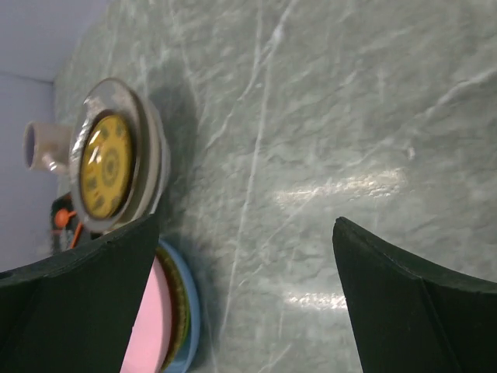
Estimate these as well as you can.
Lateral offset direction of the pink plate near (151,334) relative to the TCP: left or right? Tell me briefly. Left.
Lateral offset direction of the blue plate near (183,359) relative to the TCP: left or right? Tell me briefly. Left.
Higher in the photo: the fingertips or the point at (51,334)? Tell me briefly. In the photo, the fingertips appear higher than the point at (51,334).
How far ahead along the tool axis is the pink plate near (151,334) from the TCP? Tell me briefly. About 0.008m, forward only.
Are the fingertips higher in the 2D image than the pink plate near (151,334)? Yes.
